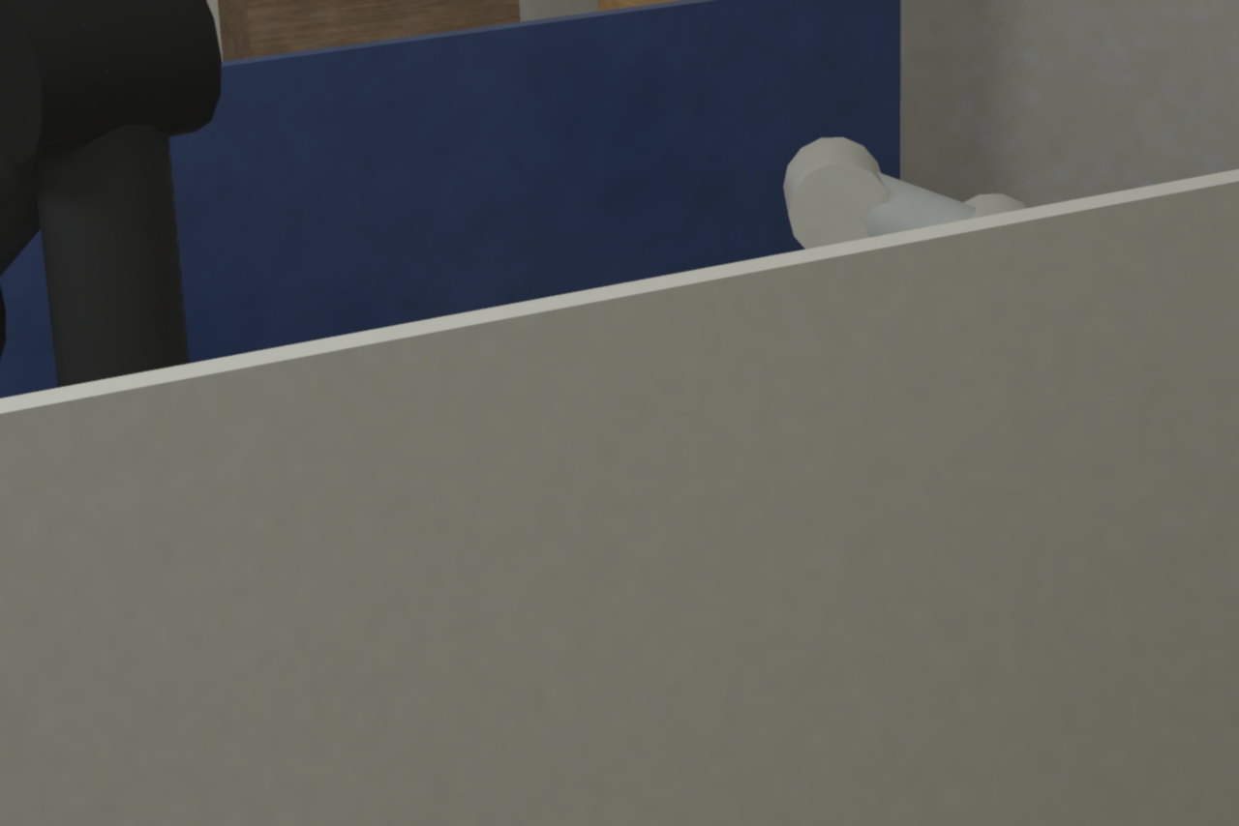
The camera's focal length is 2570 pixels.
So how far away from us is the spot at x=144, y=367 in this picture? 5.0 feet.
Depth of the spot at x=1199, y=469 from the viewer? 4.8 feet.
Distance, the spot at x=144, y=367 to the spot at x=602, y=65? 3.2 feet.
please estimate depth for the spot at x=822, y=282 4.3 feet.
am i right that the spot at x=133, y=64 is further from camera than the spot at x=602, y=65
Answer yes or no. No.
What's the z-distance of the spot at x=1174, y=284 from the camera? 4.6 feet.
Is the separation between the spot at x=92, y=333 and the camera under 10 feet? Answer yes or no. Yes.
What is the true 3D distance from the spot at x=92, y=333 to the spot at x=822, y=282? 1.5 feet.
